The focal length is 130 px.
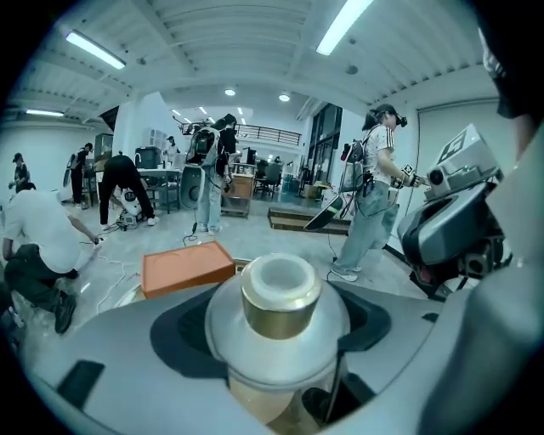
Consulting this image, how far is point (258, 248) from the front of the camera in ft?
4.892

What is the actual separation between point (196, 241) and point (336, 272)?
1596 mm

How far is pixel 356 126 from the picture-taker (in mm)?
2659

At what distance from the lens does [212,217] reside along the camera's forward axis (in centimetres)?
161.3

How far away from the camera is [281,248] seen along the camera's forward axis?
61.57 inches

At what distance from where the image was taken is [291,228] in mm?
2151

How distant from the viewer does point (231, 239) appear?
159.9 centimetres

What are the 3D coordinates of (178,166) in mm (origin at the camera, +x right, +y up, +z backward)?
(-2395, 1286, -2667)

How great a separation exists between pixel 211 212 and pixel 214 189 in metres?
0.321

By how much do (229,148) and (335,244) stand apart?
1.976 metres

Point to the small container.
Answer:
(280, 293)

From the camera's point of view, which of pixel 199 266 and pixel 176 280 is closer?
pixel 176 280

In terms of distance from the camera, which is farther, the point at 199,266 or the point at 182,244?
the point at 182,244

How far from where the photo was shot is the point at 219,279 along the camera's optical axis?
0.318 m

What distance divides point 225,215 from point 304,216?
1554mm

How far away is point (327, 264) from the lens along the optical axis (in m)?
1.336

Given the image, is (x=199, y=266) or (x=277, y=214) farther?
(x=277, y=214)

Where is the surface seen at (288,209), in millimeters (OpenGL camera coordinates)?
(317, 185, -2716)
